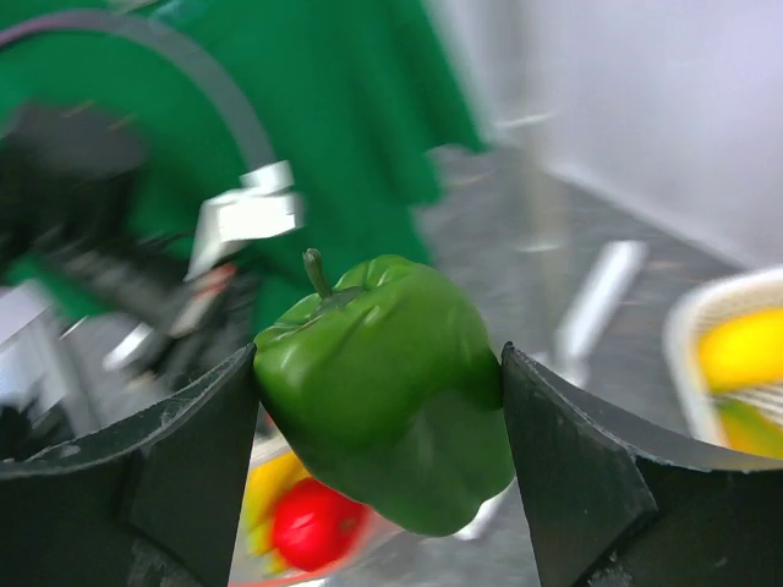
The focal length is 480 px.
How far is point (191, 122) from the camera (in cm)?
38.5
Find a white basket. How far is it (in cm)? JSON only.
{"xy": [722, 300], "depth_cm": 44.1}
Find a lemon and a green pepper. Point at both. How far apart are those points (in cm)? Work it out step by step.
Lemon: pixel (740, 354), depth ≈ 42.9 cm
Green pepper: pixel (379, 369), depth ≈ 12.4 cm
Gap in the image plane ≈ 32.4 cm
Depth gap = 42.9 − 12.4 = 30.5 cm
Total distance = √(gap in the image plane² + depth gap²) = √(32.4² + 30.5²) = 44.5 cm
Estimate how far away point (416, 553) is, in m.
0.471
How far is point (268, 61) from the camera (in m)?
0.388
